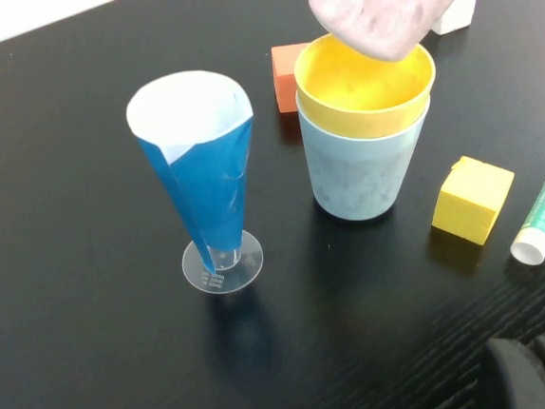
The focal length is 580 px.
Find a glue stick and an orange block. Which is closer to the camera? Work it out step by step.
Glue stick: at (544, 210), depth ≈ 36.9 cm
Orange block: at (282, 76), depth ≈ 43.6 cm
Comparison: 36.9 < 43.6
Closer: glue stick
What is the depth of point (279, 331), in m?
0.34
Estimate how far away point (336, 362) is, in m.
0.33
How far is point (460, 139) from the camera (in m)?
0.44
